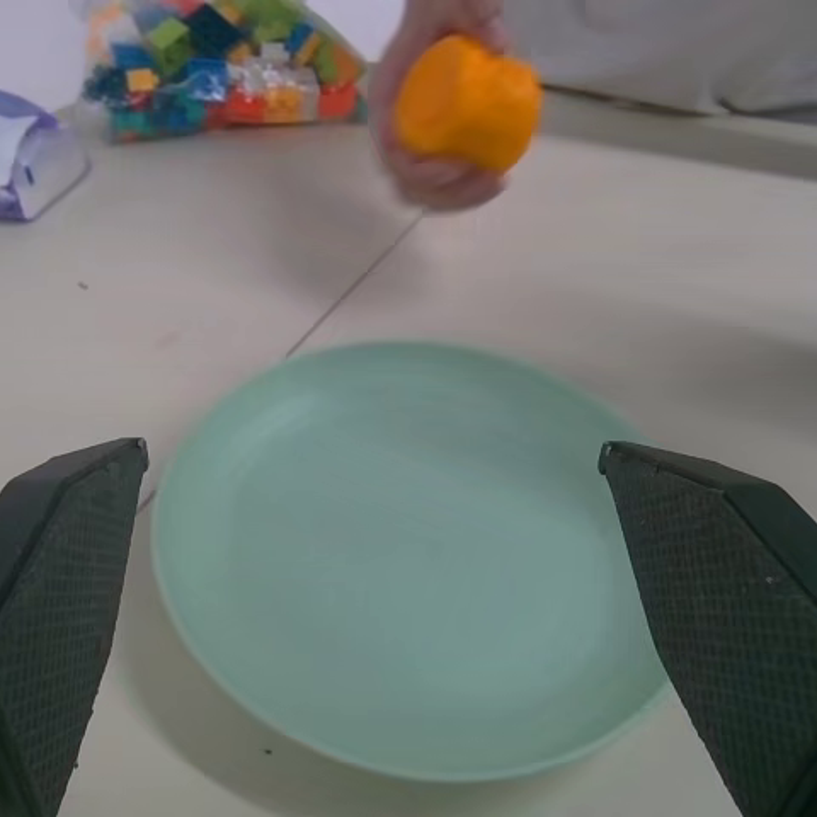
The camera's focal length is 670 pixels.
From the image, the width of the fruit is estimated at 0.07 m.
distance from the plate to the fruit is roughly 0.22 m
